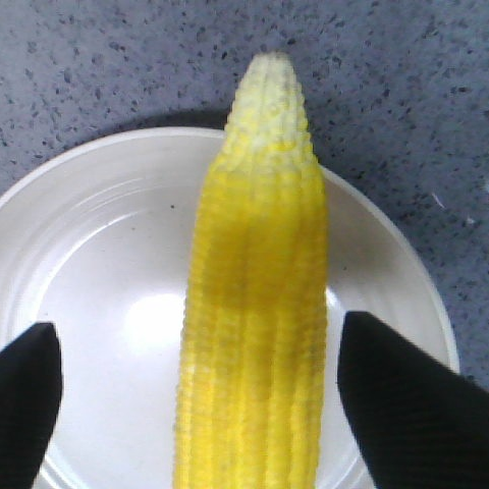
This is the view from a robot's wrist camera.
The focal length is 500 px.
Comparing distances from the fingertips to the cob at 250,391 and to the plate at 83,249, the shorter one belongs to the cob.
